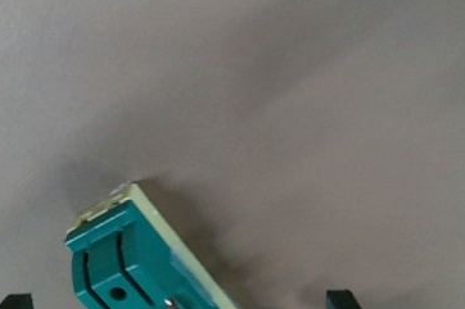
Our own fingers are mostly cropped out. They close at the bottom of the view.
Input: In order to align with the switch at [154, 291], should the arm translate left or right?
Output: Left
Input: From the camera, how far is the switch at [154, 291]?
Output: 244 millimeters
